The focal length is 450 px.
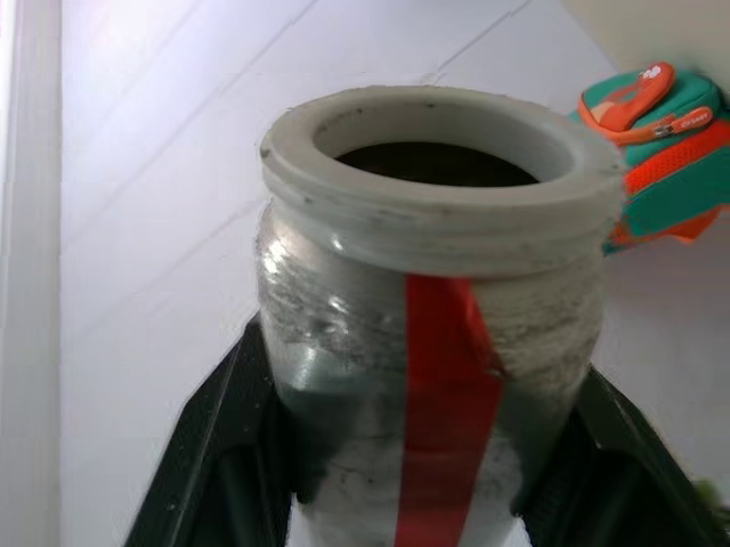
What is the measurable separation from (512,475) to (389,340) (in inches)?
1.17

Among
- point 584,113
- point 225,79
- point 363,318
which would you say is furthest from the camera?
point 225,79

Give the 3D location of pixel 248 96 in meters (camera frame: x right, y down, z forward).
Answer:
(-0.212, -0.324, 0.810)

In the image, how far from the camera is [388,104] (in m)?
0.064

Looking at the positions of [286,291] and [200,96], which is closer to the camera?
[286,291]

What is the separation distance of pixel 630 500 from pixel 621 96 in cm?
35.9

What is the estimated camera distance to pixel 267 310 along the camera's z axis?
60mm

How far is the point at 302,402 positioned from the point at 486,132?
1.86 inches

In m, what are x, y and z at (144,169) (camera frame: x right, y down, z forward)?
(-0.447, -0.215, 0.905)

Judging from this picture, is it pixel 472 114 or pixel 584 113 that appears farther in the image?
pixel 584 113

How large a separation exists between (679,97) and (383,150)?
345mm

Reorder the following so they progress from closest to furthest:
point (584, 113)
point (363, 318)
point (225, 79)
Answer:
point (363, 318), point (584, 113), point (225, 79)

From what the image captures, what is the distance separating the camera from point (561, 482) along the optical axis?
0.065m

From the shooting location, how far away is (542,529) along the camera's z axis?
67mm

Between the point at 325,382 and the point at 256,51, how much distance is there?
89.5cm

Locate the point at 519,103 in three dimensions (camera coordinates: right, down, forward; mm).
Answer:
(22, -25, 64)

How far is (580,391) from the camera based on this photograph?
0.067m

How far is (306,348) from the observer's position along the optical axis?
0.058 meters

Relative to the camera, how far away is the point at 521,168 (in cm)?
6.7

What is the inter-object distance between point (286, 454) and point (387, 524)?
0.019 m

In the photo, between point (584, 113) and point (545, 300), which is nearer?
point (545, 300)

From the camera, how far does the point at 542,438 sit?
6.3cm

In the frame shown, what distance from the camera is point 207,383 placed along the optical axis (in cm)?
6.8
